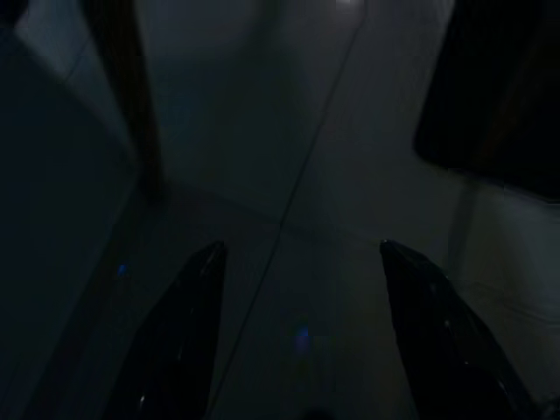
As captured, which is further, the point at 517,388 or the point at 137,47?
the point at 137,47

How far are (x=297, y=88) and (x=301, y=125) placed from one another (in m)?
0.094

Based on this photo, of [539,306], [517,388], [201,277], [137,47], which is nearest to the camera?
[517,388]

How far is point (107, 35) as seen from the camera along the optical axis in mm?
355

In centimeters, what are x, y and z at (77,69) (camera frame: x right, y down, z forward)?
(-47.6, -32.8, 82.0)

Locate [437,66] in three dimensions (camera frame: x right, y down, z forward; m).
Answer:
(0.370, -0.338, 0.831)

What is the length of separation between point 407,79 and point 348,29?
0.191m

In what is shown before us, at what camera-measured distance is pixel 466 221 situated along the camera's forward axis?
74.9 cm

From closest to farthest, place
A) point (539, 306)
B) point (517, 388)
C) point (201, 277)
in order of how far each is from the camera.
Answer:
1. point (517, 388)
2. point (201, 277)
3. point (539, 306)

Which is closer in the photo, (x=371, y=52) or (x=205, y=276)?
(x=205, y=276)

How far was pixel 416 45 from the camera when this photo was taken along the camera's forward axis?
2.777ft

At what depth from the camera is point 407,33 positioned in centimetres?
85.4

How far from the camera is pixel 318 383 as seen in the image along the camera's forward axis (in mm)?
652

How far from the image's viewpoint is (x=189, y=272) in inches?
3.54

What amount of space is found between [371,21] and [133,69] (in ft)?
2.219

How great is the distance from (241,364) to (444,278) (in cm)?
65.4

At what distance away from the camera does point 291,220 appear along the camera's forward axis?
0.749 meters

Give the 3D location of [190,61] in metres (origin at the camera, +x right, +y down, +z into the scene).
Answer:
(-0.219, -0.358, 0.851)

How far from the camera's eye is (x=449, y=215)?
0.751 metres

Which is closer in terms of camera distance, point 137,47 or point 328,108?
point 137,47

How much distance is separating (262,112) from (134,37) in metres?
0.463

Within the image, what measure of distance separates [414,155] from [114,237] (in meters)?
0.647

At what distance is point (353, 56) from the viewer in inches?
33.24
